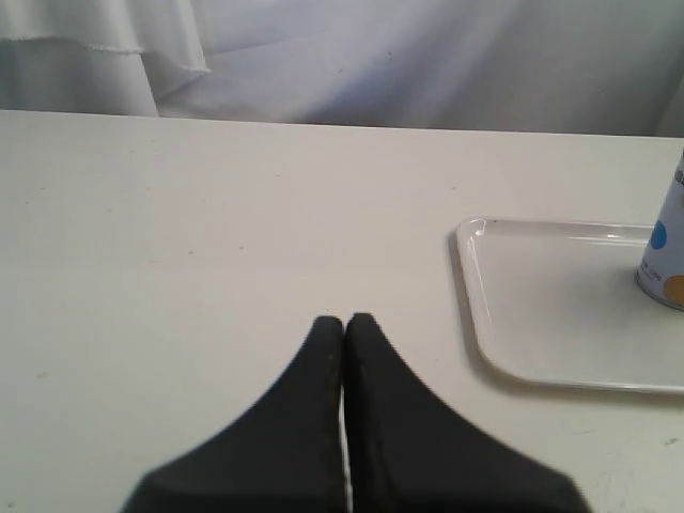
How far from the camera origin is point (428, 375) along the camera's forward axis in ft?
1.116

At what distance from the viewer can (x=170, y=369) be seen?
0.346 meters

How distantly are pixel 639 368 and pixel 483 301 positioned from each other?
0.107 m

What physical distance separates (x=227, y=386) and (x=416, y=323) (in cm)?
13.8

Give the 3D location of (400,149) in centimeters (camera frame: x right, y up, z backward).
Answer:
(7.2, 10.0, -62.7)

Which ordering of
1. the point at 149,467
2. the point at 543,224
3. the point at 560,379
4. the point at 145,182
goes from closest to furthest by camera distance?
the point at 149,467
the point at 560,379
the point at 543,224
the point at 145,182

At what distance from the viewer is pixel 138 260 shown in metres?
0.445

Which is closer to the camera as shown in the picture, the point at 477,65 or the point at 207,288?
the point at 207,288

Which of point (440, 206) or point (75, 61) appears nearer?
point (440, 206)

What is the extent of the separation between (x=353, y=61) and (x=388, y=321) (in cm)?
58.4

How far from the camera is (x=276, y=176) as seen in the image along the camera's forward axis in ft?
1.867

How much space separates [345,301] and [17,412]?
0.221 meters

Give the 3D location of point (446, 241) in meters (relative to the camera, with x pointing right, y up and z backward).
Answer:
(0.094, -0.007, -0.465)

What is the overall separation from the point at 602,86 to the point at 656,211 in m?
0.415

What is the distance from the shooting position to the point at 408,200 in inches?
20.61

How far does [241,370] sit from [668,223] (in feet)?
1.032

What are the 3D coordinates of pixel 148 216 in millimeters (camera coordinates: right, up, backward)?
(-183, 16, -503)

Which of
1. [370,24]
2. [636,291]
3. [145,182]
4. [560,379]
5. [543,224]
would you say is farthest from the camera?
[370,24]

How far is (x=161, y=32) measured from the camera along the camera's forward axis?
2.689 ft

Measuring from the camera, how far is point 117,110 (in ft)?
2.836

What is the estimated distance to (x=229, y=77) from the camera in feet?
2.892

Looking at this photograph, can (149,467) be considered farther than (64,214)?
No

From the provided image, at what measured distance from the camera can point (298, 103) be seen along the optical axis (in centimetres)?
90.1
